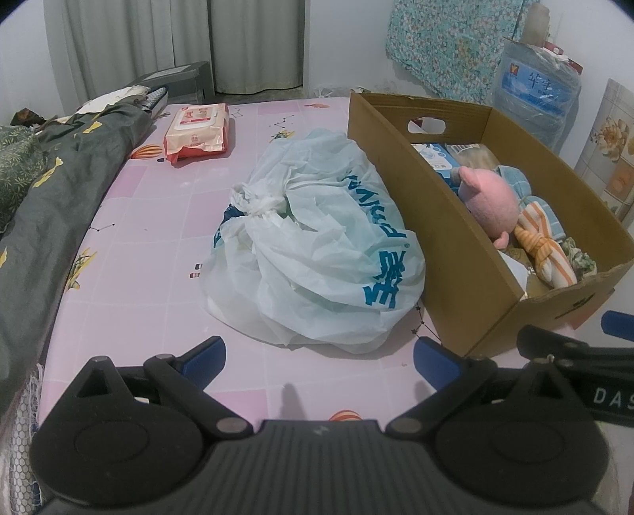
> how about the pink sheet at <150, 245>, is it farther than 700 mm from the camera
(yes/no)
No
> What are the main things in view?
A tied plastic bag, an open cardboard box of toys, a red-and-white packet, a large water bottle, curtains, dark fabric and a black gripper
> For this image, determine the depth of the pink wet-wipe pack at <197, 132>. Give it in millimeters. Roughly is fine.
435 mm
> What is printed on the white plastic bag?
Blue lettering
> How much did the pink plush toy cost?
Can't tell from the photo
